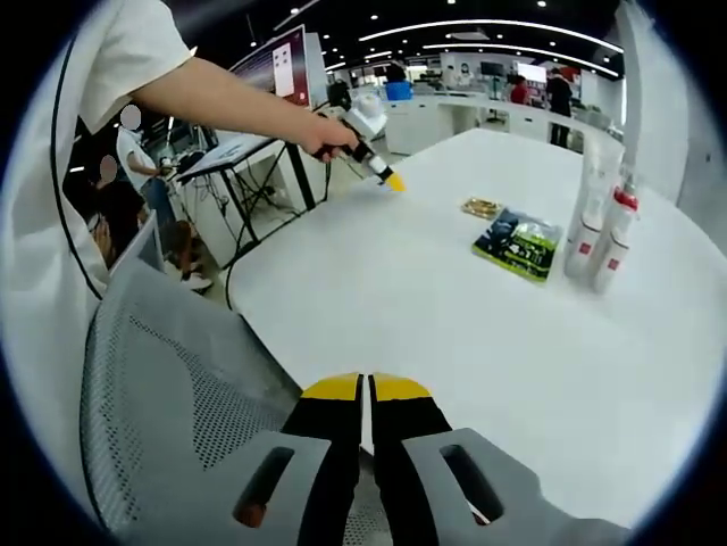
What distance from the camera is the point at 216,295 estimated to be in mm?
1449

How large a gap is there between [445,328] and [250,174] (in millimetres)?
2211

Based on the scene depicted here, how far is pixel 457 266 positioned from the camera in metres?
0.29

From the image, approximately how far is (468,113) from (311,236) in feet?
10.72

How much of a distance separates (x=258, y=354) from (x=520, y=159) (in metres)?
0.78

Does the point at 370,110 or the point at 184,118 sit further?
the point at 370,110

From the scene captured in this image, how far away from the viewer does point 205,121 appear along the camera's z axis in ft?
0.73

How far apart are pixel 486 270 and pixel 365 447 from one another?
244 mm

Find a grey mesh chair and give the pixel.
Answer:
[170,399]

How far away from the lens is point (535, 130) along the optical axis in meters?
1.46

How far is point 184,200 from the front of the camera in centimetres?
123.5

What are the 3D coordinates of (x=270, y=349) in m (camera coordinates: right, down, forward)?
(-0.108, 0.092, 0.247)

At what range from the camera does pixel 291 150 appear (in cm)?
65.4

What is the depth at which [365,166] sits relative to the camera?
0.42 m

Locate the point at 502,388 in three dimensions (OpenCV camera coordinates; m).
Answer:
(0.124, 0.108, 0.172)

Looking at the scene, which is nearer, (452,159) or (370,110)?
(370,110)

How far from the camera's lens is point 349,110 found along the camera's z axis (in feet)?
1.15

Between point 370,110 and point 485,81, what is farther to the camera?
point 485,81
